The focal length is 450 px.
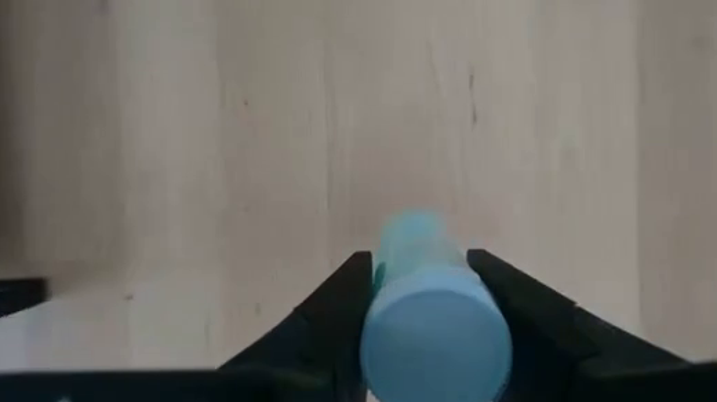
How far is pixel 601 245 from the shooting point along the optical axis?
19.8 cm

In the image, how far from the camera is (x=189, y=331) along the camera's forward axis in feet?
0.69

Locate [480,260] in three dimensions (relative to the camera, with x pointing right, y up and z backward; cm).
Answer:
(2.7, -1.3, -9.7)

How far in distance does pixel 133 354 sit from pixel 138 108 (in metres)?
0.11

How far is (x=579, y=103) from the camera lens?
196 millimetres

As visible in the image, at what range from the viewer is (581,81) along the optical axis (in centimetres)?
19.6

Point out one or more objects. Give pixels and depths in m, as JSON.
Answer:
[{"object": "pale-blue medicine bottle", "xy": [432, 336], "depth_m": 0.073}]

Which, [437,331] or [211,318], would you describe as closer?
[437,331]

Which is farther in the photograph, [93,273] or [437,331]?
[93,273]

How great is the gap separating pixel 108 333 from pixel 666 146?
27.2 centimetres

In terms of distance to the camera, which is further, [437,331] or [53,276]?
[53,276]

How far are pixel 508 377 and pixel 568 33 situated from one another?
0.574ft

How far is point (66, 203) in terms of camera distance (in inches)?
8.25

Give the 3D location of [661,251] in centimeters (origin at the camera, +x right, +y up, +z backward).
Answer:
(14.0, -2.3, -19.7)

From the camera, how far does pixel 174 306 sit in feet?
0.69

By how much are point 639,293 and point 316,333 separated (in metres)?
0.19

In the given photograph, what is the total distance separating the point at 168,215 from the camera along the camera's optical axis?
0.21 metres

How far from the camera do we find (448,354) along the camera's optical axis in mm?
73
